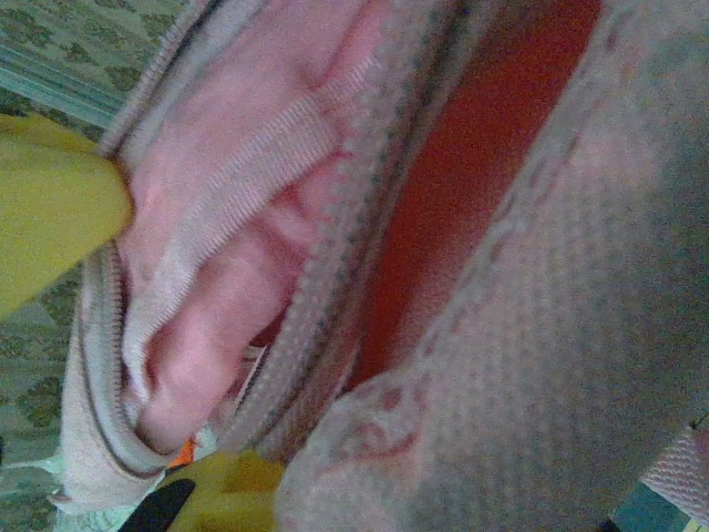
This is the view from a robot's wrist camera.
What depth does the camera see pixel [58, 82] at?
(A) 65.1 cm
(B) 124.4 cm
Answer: (A)
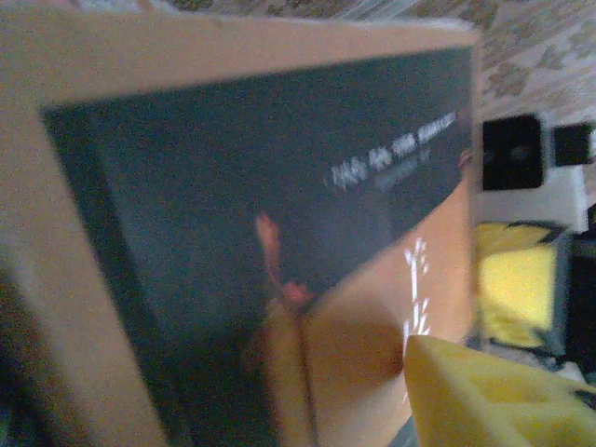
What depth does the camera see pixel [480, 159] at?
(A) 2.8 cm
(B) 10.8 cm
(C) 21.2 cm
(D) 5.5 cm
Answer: (C)
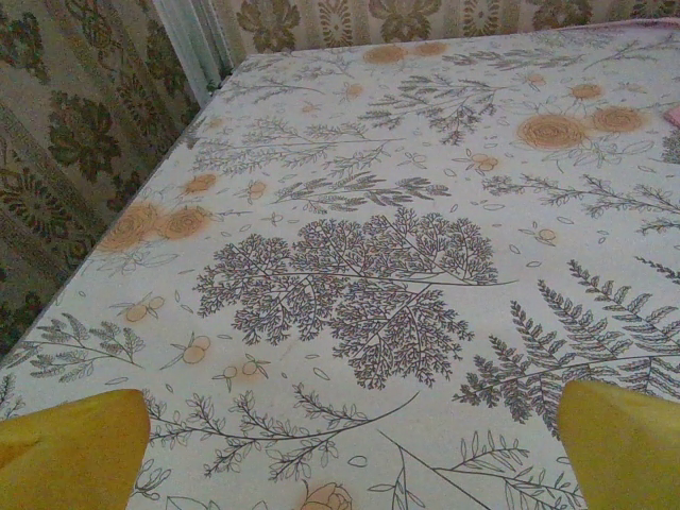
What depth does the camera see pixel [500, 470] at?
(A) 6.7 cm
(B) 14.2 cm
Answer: (B)
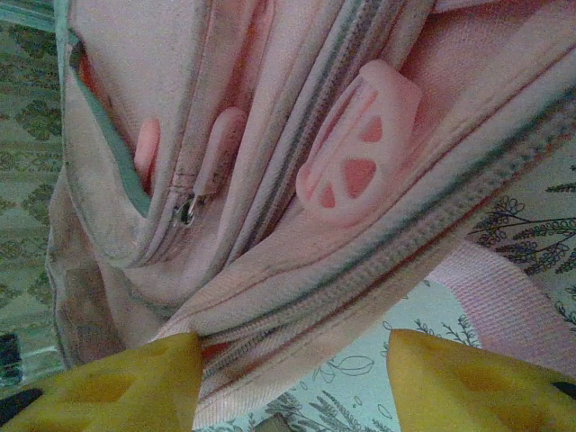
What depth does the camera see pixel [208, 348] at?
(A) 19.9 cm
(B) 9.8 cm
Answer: (B)
